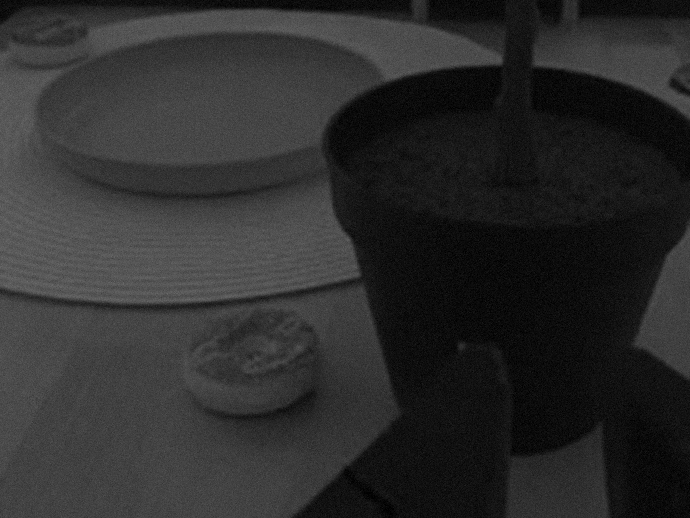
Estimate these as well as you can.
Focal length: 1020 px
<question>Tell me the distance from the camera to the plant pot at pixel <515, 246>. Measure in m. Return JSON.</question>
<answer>{"answer_m": 0.28}</answer>
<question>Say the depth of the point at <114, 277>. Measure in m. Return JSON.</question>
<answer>{"answer_m": 0.44}</answer>
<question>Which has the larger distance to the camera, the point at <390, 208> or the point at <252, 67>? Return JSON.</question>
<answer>{"answer": "point at <252, 67>"}</answer>
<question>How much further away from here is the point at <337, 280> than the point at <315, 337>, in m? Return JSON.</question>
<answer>{"answer_m": 0.06}</answer>
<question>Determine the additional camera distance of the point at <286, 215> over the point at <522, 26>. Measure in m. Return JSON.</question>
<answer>{"answer_m": 0.17}</answer>
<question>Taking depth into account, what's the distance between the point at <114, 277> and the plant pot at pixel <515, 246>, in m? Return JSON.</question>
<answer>{"answer_m": 0.22}</answer>
